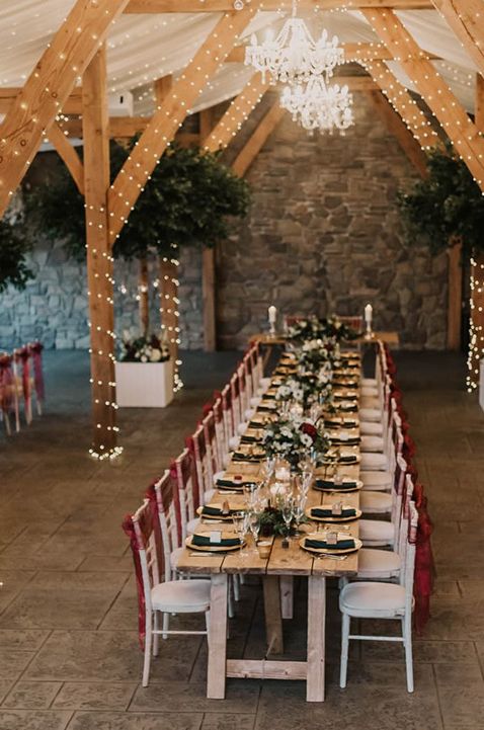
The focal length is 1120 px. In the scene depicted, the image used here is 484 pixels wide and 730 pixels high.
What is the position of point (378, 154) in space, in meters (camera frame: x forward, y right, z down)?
(18.23, 2.21, -3.41)

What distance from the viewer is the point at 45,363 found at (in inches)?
691

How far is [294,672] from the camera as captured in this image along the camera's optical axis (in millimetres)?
5812

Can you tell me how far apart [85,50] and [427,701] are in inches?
177

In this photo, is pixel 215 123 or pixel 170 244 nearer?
pixel 170 244

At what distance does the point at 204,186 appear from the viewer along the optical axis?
13.2 meters

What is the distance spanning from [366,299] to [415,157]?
247 centimetres

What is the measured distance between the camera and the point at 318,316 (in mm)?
18703

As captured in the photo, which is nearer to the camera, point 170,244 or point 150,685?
point 150,685

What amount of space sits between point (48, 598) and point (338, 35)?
1078 centimetres

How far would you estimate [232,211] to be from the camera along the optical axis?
14.0 m

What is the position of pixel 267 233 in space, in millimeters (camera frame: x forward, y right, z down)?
(18656, 428, -2184)

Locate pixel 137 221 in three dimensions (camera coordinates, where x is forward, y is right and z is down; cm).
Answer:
(1262, -118, -161)

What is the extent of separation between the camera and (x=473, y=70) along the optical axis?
45.0ft

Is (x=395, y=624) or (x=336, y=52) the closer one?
(x=395, y=624)

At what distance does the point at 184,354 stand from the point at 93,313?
24.4ft

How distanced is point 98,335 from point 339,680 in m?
5.70

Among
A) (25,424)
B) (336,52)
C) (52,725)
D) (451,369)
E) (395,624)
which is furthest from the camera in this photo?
(451,369)

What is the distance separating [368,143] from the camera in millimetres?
18219

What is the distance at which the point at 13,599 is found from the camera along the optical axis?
716 centimetres

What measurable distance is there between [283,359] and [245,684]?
7.58 metres

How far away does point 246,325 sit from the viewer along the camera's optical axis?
744 inches

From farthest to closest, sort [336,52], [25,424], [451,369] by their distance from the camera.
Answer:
1. [451,369]
2. [25,424]
3. [336,52]
